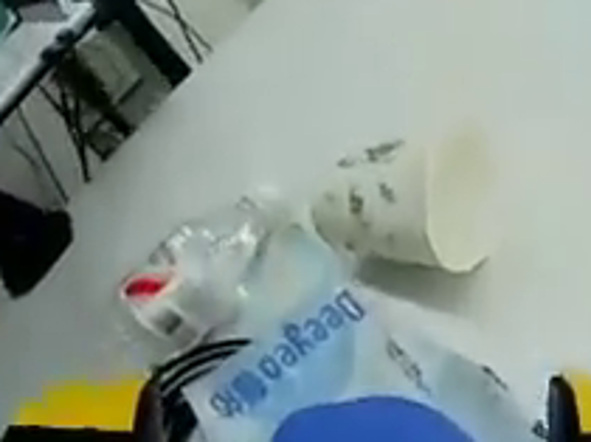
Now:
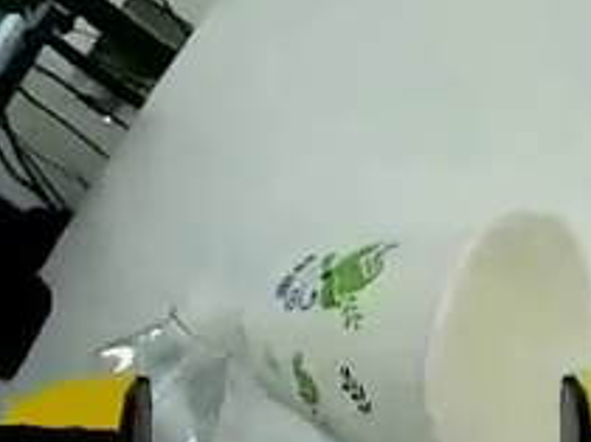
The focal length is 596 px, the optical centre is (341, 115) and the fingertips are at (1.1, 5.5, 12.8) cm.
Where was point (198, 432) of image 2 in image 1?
[253, 273]
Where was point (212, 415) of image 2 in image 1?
[260, 265]
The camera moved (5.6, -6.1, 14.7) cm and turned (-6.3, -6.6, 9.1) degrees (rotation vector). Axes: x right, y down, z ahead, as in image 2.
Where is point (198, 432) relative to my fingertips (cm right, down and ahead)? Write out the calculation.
In image 1: (253, 273)
Lens distortion: too large to triangulate
Depth by eye: about 20.1 cm
Right of the camera: about -5.5 cm
Down from the camera: about 12.2 cm
From the fingertips = (right, down, depth) - fingertips = (-5.5, 12.2, 20.1) - (1.1, 5.5, 12.8) = (-6.6, 6.7, 7.3) cm
Between the fingers? no
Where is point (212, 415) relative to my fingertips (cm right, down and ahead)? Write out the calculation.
In image 1: (260, 265)
Lens distortion: too large to triangulate
Depth by eye: about 21.3 cm
Right of the camera: about -5.2 cm
Down from the camera: about 12.0 cm
From the fingertips = (right, down, depth) - fingertips = (-5.2, 12.0, 21.3) - (1.1, 5.5, 12.8) = (-6.3, 6.5, 8.5) cm
Between the fingers? no
